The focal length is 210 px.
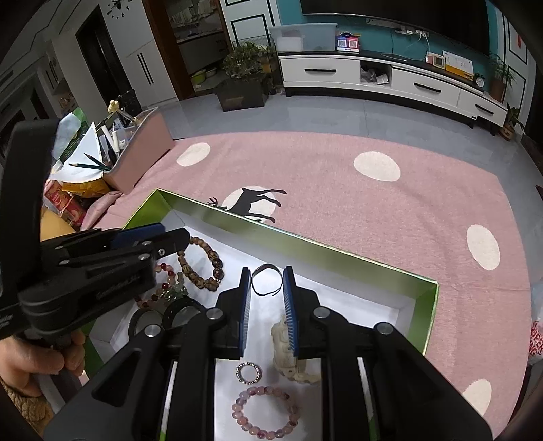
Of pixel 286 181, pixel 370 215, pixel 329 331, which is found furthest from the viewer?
pixel 286 181

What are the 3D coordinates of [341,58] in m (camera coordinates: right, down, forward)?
(0.511, -1.137, 1.076)

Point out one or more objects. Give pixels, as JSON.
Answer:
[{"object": "thin dark ring", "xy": [268, 280]}, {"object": "cream carving", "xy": [288, 352]}, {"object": "pink bracelet", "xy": [264, 412]}]

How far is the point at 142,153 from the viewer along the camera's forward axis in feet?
1.162

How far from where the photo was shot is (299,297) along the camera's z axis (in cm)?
8.9

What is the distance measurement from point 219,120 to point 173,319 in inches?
61.92

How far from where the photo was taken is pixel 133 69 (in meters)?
1.761

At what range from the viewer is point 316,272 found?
0.559 feet

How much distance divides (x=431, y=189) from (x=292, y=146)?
8.93 inches

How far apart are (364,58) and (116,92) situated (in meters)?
3.734

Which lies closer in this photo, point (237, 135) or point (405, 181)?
point (405, 181)

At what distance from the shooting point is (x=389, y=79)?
3.606 feet

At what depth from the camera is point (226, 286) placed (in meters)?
0.204

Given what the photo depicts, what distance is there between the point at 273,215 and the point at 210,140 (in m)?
0.242

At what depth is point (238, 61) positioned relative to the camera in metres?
1.361

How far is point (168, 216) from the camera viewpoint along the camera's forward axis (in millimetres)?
233

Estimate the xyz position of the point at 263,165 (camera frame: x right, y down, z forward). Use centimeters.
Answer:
(-0.8, -8.4, 31.1)

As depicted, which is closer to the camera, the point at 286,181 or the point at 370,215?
the point at 370,215
